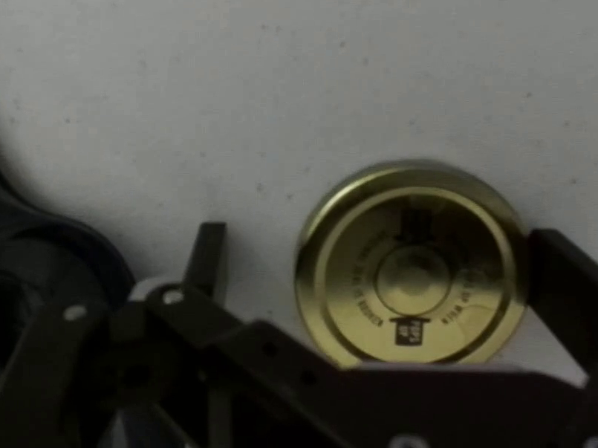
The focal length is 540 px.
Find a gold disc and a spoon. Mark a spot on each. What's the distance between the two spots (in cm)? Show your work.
Gold disc: at (412, 268), depth ≈ 15.6 cm
Spoon: at (39, 259), depth ≈ 14.1 cm
Offset across the image ≈ 10.0 cm
Depth offset = 15.6 − 14.1 = 1.5 cm
Distance = √(offset across the image² + depth offset²) = √(10.0² + 1.5²) = 10.1 cm
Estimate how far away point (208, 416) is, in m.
0.099
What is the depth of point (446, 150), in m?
0.153
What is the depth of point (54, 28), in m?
0.146
